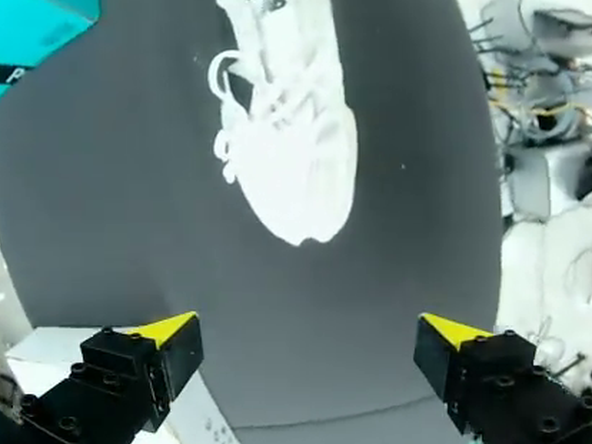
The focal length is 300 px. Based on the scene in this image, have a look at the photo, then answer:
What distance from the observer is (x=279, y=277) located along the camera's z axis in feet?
0.98

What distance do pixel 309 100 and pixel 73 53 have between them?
0.32m

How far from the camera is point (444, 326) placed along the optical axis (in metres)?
0.08

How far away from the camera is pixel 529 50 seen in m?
0.62

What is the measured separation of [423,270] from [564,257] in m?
1.47

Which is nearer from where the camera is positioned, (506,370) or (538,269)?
(506,370)

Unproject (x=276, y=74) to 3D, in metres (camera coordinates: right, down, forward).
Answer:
(-0.013, -0.094, 0.177)

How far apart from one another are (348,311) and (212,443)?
0.806 feet

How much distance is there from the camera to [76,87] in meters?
0.26

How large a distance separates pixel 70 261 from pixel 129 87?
0.745 ft

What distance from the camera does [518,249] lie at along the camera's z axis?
1067 mm

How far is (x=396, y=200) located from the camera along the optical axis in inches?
11.03

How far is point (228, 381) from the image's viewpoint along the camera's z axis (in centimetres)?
33.4

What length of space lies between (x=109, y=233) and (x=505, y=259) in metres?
1.37

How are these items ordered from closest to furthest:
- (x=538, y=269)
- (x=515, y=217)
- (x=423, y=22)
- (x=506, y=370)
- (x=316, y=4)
(x=506, y=370)
(x=316, y=4)
(x=423, y=22)
(x=515, y=217)
(x=538, y=269)

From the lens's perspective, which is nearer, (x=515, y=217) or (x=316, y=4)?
(x=316, y=4)

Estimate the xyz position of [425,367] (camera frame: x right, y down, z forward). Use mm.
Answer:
(44, 52, 90)

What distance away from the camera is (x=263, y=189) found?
219 millimetres

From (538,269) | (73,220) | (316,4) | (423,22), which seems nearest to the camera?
(316,4)

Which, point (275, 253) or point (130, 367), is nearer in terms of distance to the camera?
point (130, 367)

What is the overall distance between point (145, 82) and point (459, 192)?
34.4 cm

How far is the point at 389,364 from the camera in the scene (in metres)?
0.32

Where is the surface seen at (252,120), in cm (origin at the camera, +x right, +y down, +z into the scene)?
(-3.0, -6.7, 19.2)
